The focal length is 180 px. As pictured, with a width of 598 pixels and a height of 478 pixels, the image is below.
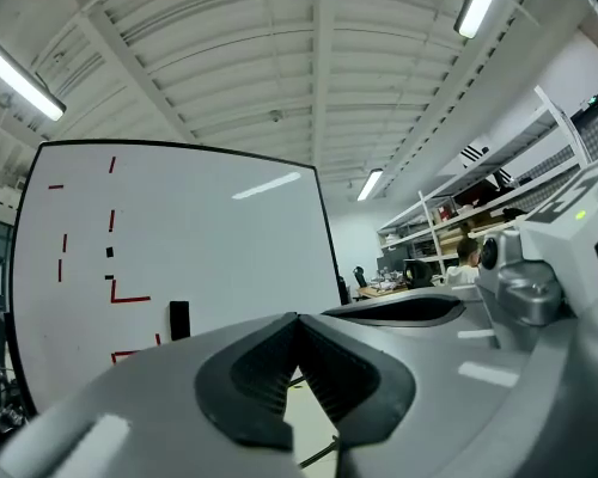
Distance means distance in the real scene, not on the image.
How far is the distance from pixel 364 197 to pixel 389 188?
1051 millimetres

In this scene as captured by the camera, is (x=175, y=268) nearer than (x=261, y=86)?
Yes

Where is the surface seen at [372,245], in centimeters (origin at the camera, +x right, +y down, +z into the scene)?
(174.9, 16.8, 411.9)

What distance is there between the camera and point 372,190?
4040mm

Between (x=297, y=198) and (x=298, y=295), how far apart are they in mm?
402

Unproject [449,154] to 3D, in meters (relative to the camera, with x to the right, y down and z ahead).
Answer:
(2.938, -1.609, 2.697)

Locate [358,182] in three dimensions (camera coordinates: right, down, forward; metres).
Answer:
(1.344, -1.282, 3.852)

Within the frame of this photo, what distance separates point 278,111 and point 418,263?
2.051m

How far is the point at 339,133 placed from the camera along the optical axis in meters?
2.271

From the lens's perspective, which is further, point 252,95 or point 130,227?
point 252,95

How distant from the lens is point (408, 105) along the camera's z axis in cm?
178.4

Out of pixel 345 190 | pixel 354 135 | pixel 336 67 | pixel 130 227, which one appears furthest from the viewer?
pixel 345 190

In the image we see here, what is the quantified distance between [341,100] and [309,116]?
1.400ft

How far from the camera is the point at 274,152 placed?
8.201ft

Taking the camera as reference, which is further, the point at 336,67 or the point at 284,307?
the point at 336,67

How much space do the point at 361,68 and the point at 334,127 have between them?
34.65 inches

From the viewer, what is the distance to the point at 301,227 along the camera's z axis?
2.442 feet

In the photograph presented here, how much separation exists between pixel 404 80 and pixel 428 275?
2.053 meters

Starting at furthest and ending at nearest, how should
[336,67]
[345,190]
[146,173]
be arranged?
1. [345,190]
2. [336,67]
3. [146,173]

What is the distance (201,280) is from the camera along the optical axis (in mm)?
500

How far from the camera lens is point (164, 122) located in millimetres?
1317

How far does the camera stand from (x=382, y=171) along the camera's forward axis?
103.42 inches

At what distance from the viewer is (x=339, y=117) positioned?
6.481ft
